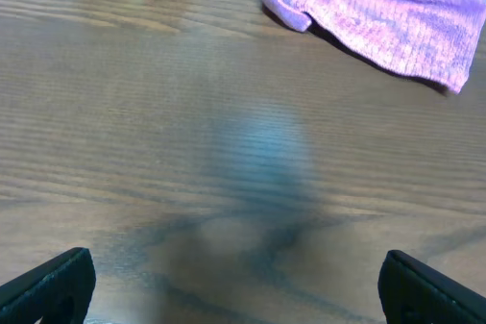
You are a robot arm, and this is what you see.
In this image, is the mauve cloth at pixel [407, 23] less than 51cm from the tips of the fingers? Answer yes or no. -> Yes.
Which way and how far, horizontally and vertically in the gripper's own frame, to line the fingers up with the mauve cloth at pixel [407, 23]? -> Right 18.5cm; up 5.2cm.
